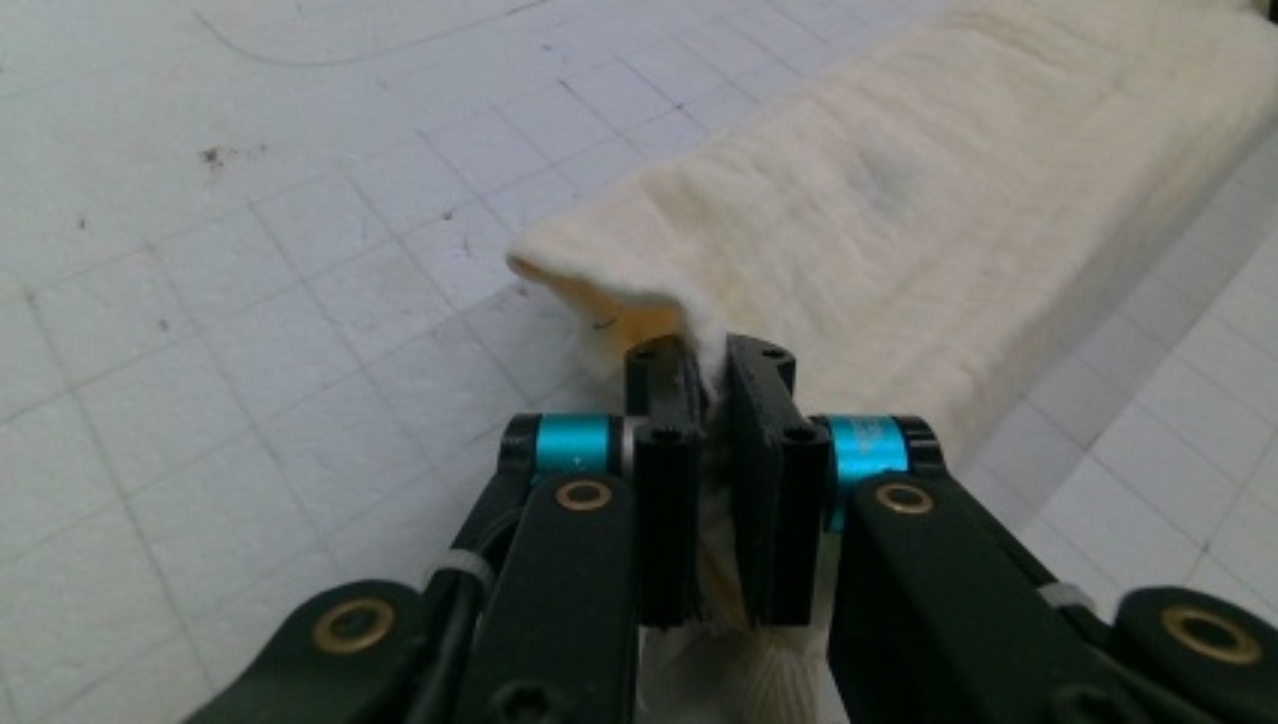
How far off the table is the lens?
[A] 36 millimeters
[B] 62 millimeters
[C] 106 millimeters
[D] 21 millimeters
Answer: [C]
